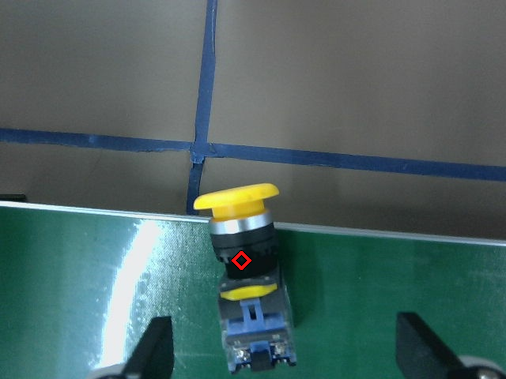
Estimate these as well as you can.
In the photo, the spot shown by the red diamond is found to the left of the gripper.
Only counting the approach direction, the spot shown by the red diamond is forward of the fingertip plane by 1.4 centimeters.
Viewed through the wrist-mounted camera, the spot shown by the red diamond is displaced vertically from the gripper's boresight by 2.3 centimeters up.
